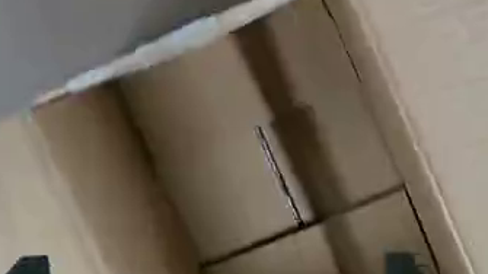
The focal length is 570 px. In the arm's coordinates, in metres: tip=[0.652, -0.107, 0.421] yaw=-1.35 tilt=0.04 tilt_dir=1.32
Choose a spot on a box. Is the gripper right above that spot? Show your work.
Box: at (214, 187)
Where the gripper would land: (260, 72)
Gap right in the picture: about -0.046 m
Gap up in the picture: about -0.119 m
Picture right, in the arm's axes = (cos(yaw), sin(yaw)) = (cos(-1.35), sin(-1.35)) = (0.219, -0.976)
Picture up, in the arm's axes = (-sin(yaw), cos(yaw)) = (0.976, 0.219)
Move = gap right * picture right + gap up * picture up = -0.046 * (0.219, -0.976) + (-0.119) * (0.976, 0.219) = (-0.126, 0.019) m
New position = tip + move = (0.652, -0.107) + (-0.126, 0.019) = (0.526, -0.088) m
Length of the move = sqrt((-0.126)^2 + 0.019^2) = 0.127 m
Lined up (within 0.02 m)? 0.127 >= 0.02, so no
